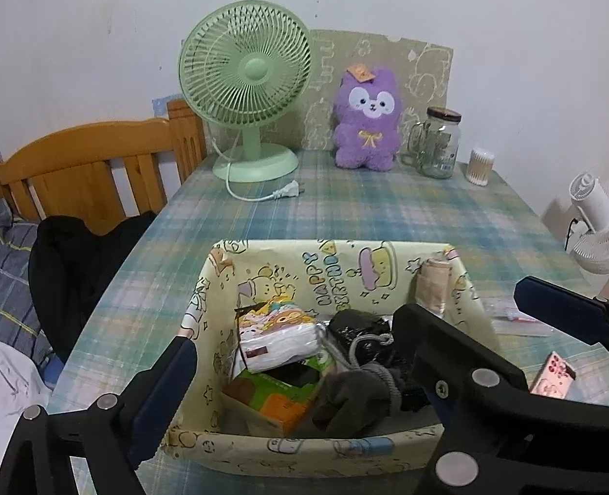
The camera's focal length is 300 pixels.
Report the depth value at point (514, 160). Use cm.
about 63.2cm
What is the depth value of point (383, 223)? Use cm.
about 42.9cm
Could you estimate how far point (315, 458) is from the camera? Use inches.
about 4.3in
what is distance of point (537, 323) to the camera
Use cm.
about 26.9cm
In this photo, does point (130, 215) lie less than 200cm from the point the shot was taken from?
yes
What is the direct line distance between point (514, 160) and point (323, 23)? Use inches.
about 23.0in
